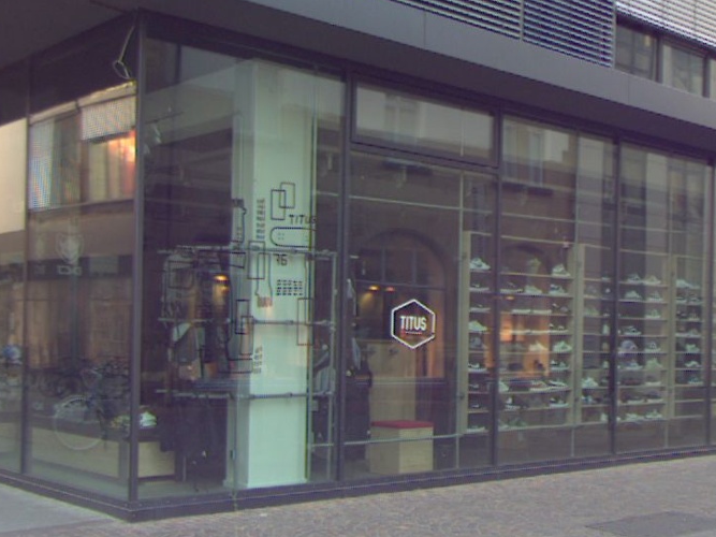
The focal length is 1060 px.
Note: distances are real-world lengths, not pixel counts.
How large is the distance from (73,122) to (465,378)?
519 centimetres

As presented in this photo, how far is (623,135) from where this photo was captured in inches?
518

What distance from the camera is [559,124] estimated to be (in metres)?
12.5

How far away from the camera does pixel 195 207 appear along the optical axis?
20294mm

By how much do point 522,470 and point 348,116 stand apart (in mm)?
3876

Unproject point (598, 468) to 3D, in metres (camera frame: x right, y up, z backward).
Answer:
(2.57, -2.06, -11.08)

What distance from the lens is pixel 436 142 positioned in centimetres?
1044

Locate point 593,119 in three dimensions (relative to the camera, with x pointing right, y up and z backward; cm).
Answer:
(271, 163, -1215)

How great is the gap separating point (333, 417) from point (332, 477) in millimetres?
523

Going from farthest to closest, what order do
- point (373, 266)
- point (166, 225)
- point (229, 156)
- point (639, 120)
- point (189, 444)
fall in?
1. point (166, 225)
2. point (373, 266)
3. point (639, 120)
4. point (229, 156)
5. point (189, 444)

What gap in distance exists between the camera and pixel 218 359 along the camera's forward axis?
909 cm

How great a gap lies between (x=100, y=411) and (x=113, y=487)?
5.66 ft

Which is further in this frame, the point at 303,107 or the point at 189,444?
the point at 303,107

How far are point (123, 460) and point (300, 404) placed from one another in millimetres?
1651

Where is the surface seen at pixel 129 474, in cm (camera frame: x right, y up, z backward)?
(-209, -182, -972)

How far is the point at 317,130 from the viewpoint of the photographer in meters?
9.47

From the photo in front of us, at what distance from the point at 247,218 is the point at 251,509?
2.51m

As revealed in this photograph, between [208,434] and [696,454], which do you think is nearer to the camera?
[208,434]

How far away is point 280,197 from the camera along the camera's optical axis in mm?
9712

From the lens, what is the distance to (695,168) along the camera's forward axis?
46.2 feet

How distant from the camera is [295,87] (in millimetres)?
9867

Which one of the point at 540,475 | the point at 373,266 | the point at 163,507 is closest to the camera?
the point at 163,507

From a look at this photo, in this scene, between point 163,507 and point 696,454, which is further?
point 696,454
